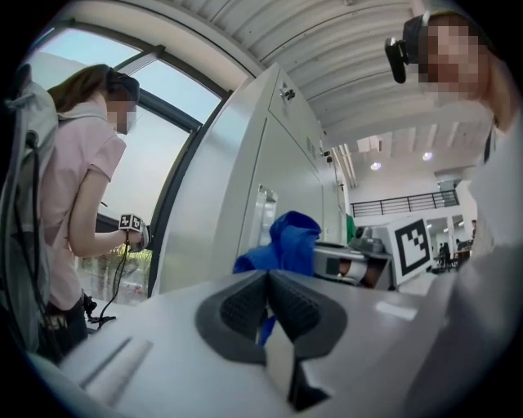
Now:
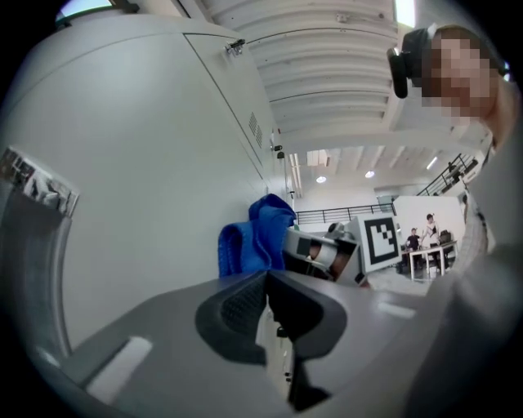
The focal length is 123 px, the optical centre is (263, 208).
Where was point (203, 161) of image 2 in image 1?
[297, 180]
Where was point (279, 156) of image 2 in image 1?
[329, 160]
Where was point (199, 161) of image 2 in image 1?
[296, 180]
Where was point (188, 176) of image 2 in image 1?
[295, 187]
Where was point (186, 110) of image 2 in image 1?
[289, 160]
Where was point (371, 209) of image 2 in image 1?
[432, 197]
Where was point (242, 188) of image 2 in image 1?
[310, 188]
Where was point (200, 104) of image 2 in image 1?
[290, 153]
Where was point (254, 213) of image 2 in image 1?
moved
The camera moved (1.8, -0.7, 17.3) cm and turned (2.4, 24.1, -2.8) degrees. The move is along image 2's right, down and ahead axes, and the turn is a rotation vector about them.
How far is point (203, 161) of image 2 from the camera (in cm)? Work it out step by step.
Same point in image 1: (297, 180)
Lens distortion: too large to triangulate
Depth by eye: about 10.1 cm
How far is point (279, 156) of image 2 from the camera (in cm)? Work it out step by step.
Same point in image 1: (329, 160)
Lens distortion: too large to triangulate
Depth by eye: about 35.4 cm
